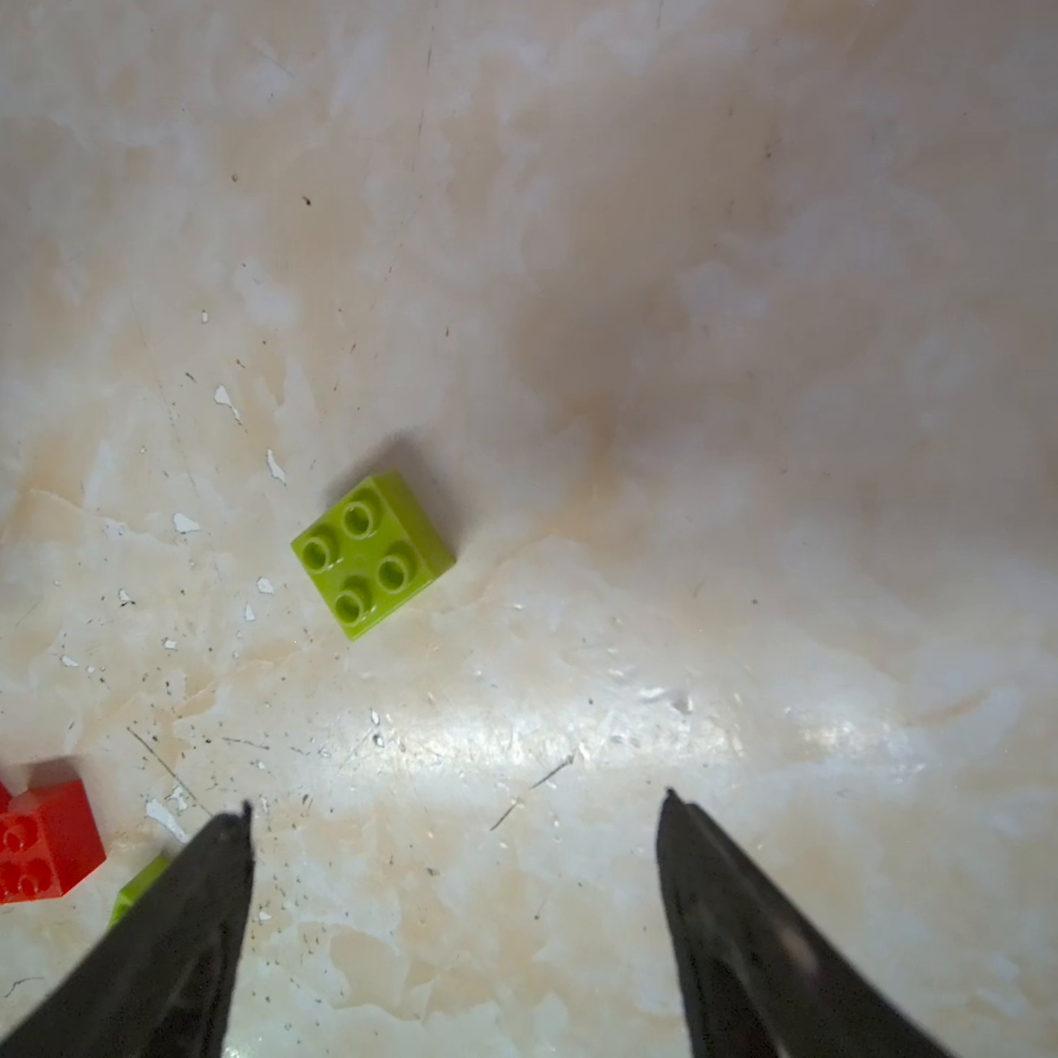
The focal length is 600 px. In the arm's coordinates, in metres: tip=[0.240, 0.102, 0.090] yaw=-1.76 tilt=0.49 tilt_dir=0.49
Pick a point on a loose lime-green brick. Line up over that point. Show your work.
Loose lime-green brick: at (373, 554)
Where the gripper would land: (548, 666)
Error right in the image ≈ -0.044 m
Error up in the image ≈ 0.030 m
Image right, in the arm's axes = (cos(yaw), sin(yaw)) = (cos(-1.76), sin(-1.76)) = (-0.188, -0.982)
Image up, in the arm's axes = (-sin(yaw), cos(yaw)) = (0.982, -0.188)
Move = error right × image right + error up × image up = -0.044 × (-0.188, -0.982) + 0.030 × (0.982, -0.188) = (0.038, 0.038) m
New position = tip + move = (0.240, 0.102) + (0.038, 0.038) = (0.278, 0.140) m
Length of the move = √(0.038² + 0.038²) = 0.054 m
Lined up already (within 0.02 m)? 0.054 ≥ 0.02, so no
